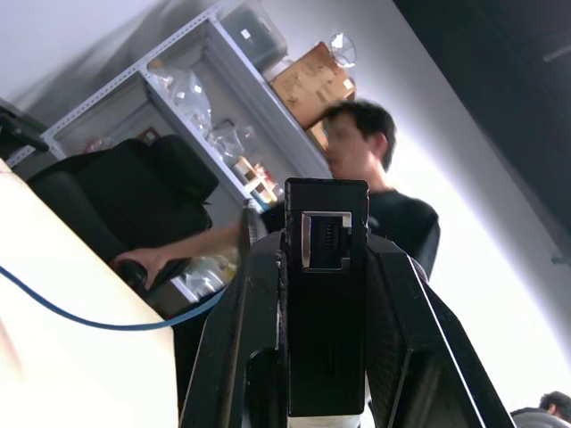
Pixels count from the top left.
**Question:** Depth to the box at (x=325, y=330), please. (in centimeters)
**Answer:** 8 centimeters

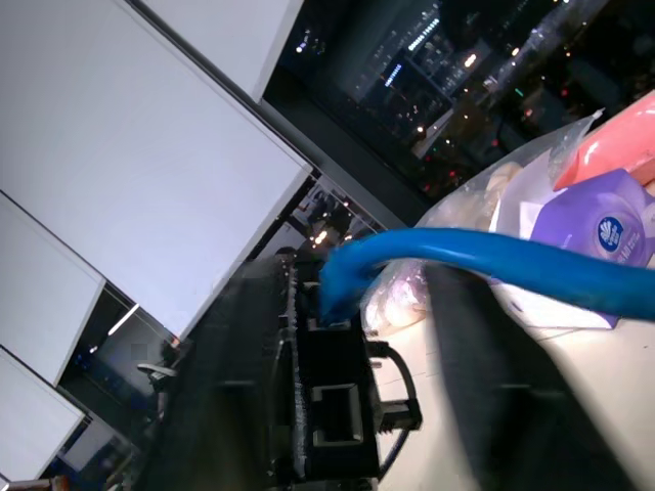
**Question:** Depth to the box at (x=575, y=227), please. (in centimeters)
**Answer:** 31 centimeters

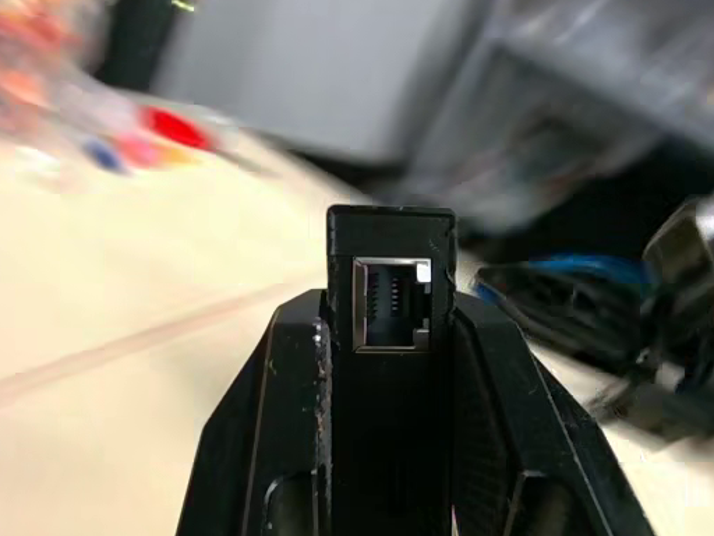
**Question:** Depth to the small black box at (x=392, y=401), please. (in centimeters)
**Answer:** 8 centimeters

